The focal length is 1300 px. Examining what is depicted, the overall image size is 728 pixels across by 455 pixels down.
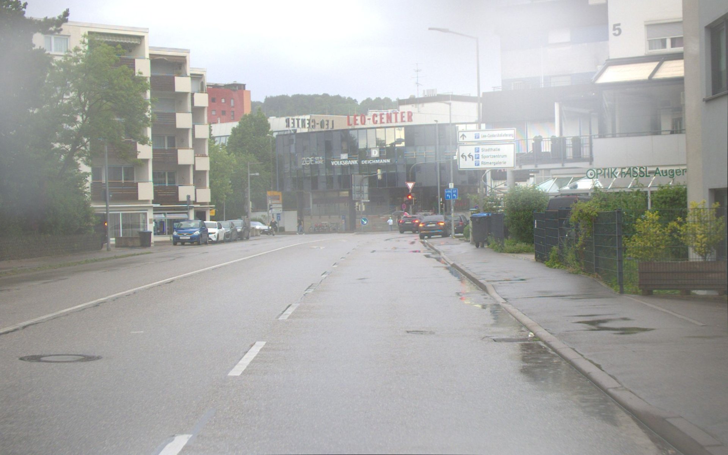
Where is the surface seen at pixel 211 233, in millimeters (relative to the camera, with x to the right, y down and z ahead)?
(-8997, 617, 77983)

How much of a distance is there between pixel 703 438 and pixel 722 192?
15.6 m

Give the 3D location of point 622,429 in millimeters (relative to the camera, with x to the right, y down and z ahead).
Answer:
(1791, 1407, 8903)

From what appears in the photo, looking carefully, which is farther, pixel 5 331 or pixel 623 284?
pixel 623 284

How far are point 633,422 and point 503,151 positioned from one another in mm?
41263

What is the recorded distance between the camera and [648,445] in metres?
8.26

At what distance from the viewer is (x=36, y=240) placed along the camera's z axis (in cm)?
4790

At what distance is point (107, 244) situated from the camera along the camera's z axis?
58842 millimetres

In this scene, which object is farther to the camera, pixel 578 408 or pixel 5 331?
pixel 5 331

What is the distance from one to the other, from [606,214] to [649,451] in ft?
52.4

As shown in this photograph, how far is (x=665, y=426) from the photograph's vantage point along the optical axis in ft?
28.2

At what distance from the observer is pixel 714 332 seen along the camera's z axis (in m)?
14.8

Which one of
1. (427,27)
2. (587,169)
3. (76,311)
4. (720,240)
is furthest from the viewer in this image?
(587,169)

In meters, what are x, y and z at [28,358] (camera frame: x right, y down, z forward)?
(-3.36, 1.36, 13.09)

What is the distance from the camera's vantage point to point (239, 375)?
462 inches

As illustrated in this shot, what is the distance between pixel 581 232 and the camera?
27.3 meters

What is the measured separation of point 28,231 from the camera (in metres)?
48.0

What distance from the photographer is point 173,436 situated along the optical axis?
857 centimetres

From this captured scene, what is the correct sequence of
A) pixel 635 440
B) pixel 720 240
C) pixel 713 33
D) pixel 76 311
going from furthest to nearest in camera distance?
pixel 713 33
pixel 720 240
pixel 76 311
pixel 635 440

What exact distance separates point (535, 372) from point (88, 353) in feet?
123

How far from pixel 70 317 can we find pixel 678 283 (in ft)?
31.8

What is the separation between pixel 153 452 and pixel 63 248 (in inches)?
1764
